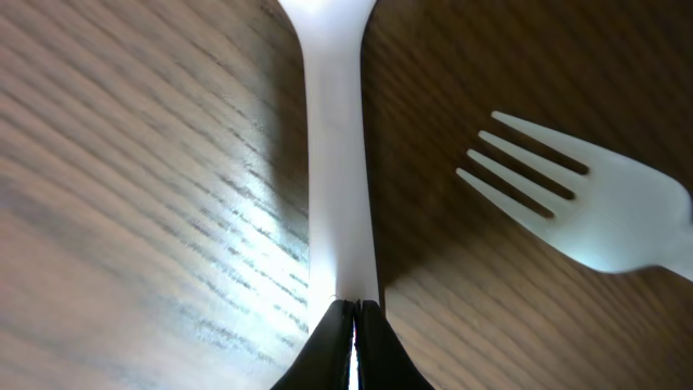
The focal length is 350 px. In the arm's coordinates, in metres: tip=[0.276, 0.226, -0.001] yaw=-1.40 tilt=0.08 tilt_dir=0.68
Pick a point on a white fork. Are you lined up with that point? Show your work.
White fork: at (622, 228)
Where the gripper would land: (346, 294)
Gap right in the picture ≈ 0.071 m
Gap up in the picture ≈ 0.026 m
Picture right, in the arm's axes = (cos(yaw), sin(yaw)) = (cos(-1.40), sin(-1.40)) = (0.170, -0.985)
Picture up, in the arm's axes = (-sin(yaw), cos(yaw)) = (0.985, 0.170)
Move = gap right · picture right + gap up · picture up = 0.071 · (0.170, -0.985) + 0.026 · (0.985, 0.170) = (0.038, -0.066) m
Target = tip + move = (0.276, 0.226) + (0.038, -0.066) = (0.314, 0.160) m
Length of the move = √(0.038² + (-0.066)²) = 0.076 m
Lined up (within 0.02 m)? 0.076 ≥ 0.02, so no
